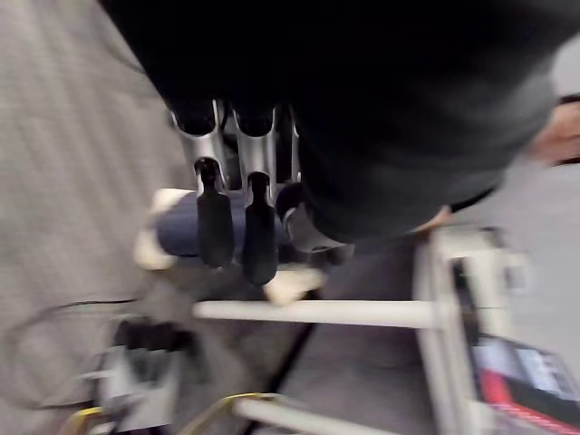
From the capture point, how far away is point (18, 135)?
0.510 metres

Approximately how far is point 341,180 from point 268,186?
0.134 ft

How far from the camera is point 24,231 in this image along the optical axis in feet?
1.618

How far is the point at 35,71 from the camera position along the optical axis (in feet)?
1.800

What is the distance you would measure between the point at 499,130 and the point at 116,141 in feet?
2.630

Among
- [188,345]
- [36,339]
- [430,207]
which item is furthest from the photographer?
[188,345]

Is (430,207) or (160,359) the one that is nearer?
(430,207)

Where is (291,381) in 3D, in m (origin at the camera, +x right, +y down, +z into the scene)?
(-0.027, 0.598, 1.047)

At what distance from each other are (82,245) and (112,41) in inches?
20.64

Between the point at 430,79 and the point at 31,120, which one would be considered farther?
the point at 31,120

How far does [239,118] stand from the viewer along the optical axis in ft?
0.263

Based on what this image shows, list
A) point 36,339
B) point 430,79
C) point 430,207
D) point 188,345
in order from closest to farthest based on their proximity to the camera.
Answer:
point 430,79, point 430,207, point 36,339, point 188,345

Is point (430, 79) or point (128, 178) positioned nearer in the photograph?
point (430, 79)

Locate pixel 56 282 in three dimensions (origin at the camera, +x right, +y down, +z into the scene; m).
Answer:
(-0.462, 0.108, 0.517)

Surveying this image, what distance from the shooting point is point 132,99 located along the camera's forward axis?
719mm

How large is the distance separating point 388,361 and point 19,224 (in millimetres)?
1135

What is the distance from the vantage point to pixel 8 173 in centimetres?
48.9

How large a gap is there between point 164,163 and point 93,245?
29.1cm

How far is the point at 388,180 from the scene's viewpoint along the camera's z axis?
0.252 ft

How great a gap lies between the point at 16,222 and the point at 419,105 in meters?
0.686

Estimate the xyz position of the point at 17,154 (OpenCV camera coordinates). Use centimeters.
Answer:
(-52.8, -13.4, 50.5)

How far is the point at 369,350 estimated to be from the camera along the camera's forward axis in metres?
1.118

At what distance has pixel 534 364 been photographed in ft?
2.039
